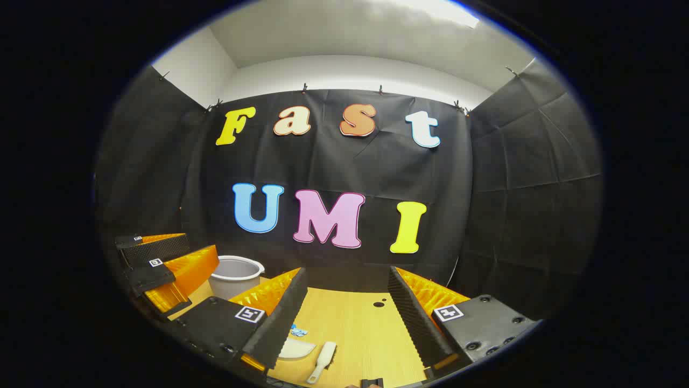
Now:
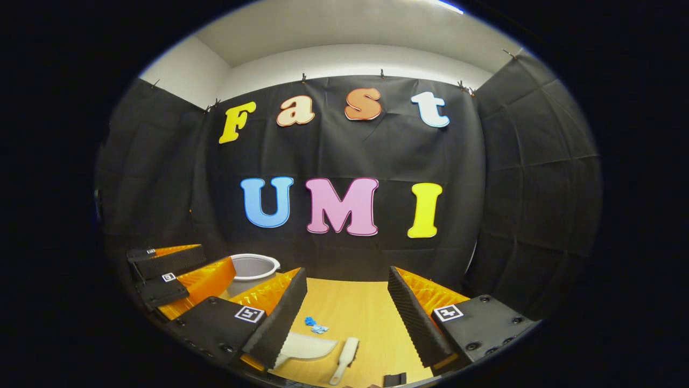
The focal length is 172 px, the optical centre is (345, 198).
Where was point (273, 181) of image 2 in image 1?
[264, 188]
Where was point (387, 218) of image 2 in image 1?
[371, 233]
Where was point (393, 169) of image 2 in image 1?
[381, 186]
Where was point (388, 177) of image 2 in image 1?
[375, 193]
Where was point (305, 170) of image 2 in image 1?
[296, 180]
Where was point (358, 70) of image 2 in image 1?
[358, 83]
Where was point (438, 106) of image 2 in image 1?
[431, 127]
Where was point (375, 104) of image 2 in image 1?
[370, 121]
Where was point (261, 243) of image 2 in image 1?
[248, 247]
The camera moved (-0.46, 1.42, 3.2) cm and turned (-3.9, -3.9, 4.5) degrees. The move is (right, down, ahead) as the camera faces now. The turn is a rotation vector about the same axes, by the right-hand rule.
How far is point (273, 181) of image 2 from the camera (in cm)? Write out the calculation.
Match in image 1: (264, 188)
Lens distortion: small
Corrected for the turn = (264, 188) rotated by (3.9, 3.9, -4.5) degrees = (277, 182)
Parallax in x = 277 − 273 = 4 px, too small to triangulate
Depth by eye ≈ 79.9 cm
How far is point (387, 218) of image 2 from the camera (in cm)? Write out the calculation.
Match in image 1: (371, 233)
Lens distortion: small
Corrected for the turn = (371, 233) rotated by (3.9, 3.9, -4.5) degrees = (385, 219)
Parallax in x = 385 − 387 = -2 px, too small to triangulate
Depth by eye ≈ 75.9 cm
